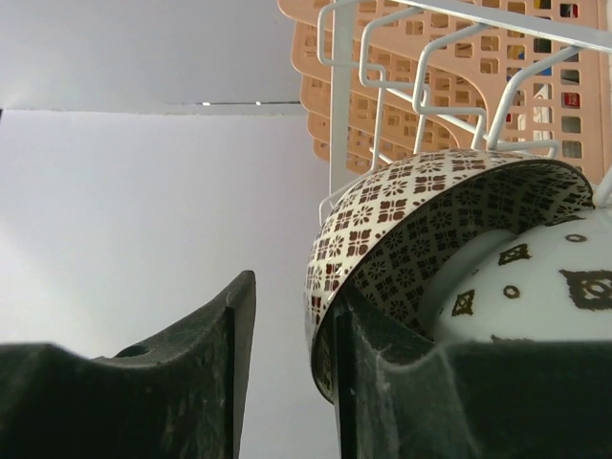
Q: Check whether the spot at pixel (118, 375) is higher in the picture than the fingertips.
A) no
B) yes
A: A
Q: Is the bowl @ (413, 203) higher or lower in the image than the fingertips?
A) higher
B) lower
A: A
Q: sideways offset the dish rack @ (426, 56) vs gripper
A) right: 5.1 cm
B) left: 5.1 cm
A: A
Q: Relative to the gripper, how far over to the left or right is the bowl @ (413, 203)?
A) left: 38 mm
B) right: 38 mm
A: B
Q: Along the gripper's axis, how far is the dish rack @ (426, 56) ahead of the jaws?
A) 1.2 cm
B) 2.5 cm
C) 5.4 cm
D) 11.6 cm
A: C
